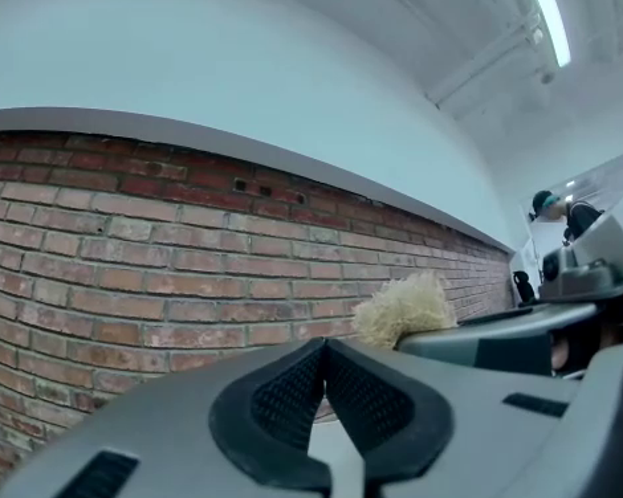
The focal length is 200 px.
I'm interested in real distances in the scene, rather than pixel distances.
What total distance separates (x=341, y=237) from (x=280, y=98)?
50.9 centimetres

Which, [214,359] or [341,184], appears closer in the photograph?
[214,359]

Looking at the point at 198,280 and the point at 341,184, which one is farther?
the point at 341,184

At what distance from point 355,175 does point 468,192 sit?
1.22m

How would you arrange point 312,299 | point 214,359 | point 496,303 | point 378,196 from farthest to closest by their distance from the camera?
point 496,303, point 378,196, point 312,299, point 214,359

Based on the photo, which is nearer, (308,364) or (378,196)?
(308,364)

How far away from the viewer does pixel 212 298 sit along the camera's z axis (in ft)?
1.50

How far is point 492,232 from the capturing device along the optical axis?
1.36 m

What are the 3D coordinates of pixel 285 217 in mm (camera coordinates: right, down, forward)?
(-80, -96, 611)

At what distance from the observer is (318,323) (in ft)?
1.89

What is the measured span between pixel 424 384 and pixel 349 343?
56 mm

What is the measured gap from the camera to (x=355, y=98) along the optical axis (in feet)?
2.53

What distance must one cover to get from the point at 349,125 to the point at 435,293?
0.76 m

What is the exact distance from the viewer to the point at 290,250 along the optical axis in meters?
0.59

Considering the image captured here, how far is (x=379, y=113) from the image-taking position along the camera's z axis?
0.84m

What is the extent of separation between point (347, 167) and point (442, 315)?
583 mm

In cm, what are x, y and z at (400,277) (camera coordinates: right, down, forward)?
(38.0, 12.4, 80.3)

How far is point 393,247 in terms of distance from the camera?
825mm

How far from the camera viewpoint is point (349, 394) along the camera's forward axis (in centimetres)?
8.3

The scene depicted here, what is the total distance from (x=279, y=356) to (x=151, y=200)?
555 mm

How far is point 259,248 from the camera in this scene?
54.7cm

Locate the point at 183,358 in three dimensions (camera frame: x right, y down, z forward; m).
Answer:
(-0.294, 0.251, 0.390)

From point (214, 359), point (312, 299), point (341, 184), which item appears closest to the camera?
point (214, 359)
